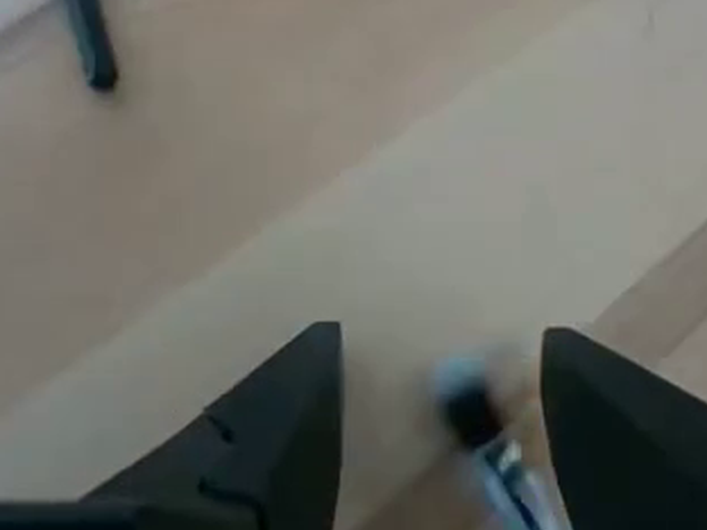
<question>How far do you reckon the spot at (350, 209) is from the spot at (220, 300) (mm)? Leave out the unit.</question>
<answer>25</answer>
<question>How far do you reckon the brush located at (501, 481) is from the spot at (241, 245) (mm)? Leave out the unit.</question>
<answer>54</answer>
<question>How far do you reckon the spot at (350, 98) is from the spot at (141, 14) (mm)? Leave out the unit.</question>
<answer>37</answer>
